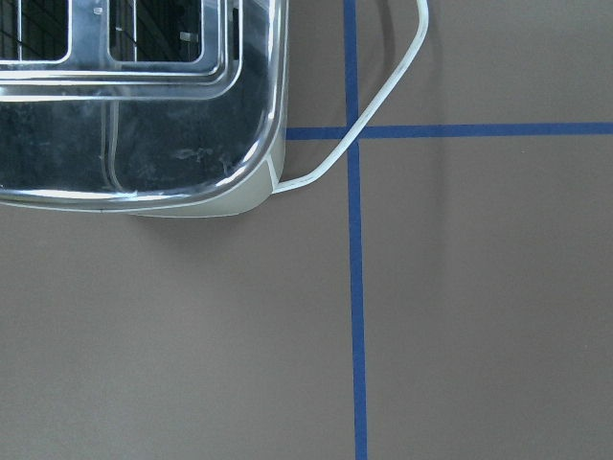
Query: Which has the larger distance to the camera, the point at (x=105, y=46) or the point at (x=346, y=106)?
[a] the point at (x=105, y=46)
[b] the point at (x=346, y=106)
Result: b
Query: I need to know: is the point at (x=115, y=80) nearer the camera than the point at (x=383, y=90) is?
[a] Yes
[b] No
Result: a
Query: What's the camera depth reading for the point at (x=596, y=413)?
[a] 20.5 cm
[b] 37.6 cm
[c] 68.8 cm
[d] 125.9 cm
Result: b
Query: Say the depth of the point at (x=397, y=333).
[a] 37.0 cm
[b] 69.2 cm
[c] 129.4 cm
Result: a
